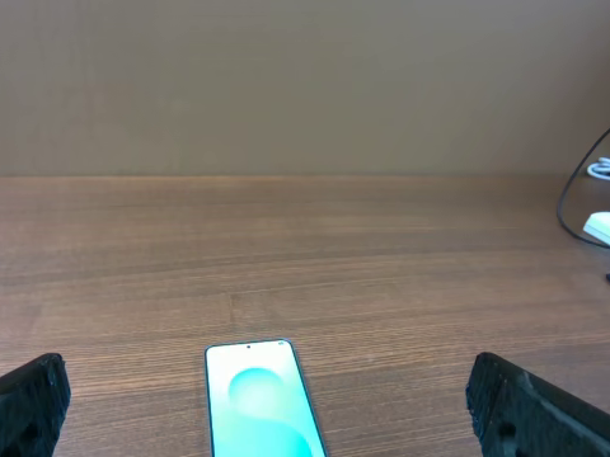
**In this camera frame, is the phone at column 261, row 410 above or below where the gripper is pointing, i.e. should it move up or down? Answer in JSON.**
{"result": "down"}

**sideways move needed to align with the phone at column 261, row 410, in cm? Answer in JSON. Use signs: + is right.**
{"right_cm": -0.7}

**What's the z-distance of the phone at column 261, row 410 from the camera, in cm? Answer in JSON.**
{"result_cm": 27.5}

